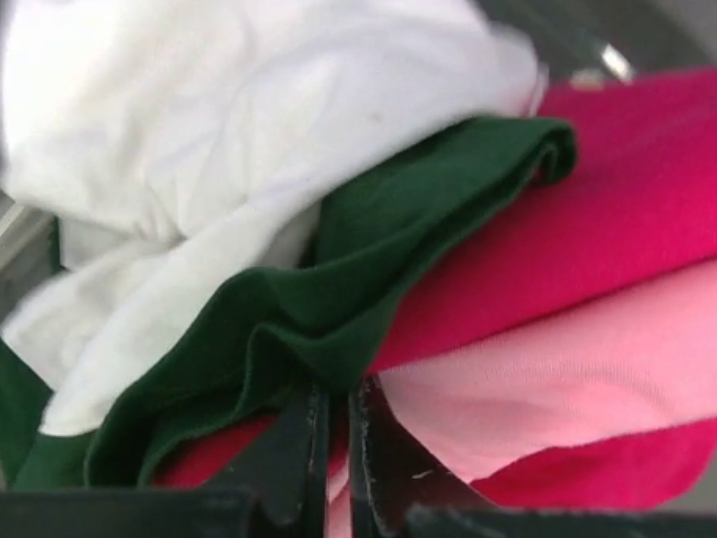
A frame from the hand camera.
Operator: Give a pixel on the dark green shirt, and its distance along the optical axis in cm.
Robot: (360, 272), 13 cm
